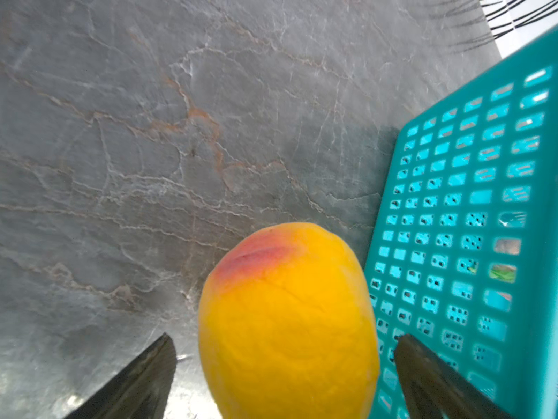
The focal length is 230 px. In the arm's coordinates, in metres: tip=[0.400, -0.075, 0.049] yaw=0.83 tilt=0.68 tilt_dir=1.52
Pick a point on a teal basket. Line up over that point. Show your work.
Teal basket: pixel (501, 194)
Where the gripper would land: (243, 304)
Offset right in the image ≈ 0.079 m
Offset up in the image ≈ 0.056 m
Image right, in the arm's axes = (cos(yaw), sin(yaw)) = (cos(0.83), sin(0.83)) = (0.675, 0.738)
Image up, in the arm's axes = (-sin(yaw), cos(yaw)) = (-0.738, 0.675)
Move = offset right * image right + offset up * image up = 0.079 * (0.675, 0.738) + 0.056 * (-0.738, 0.675) = (0.012, 0.096) m
Target = tip + move = (0.400, -0.075) + (0.012, 0.096) = (0.412, 0.021) m
Length of the move = sqrt(0.012^2 + 0.096^2) = 0.097 m
Lined up before the move (within 0.02 m)? 0.097 >= 0.02, so no
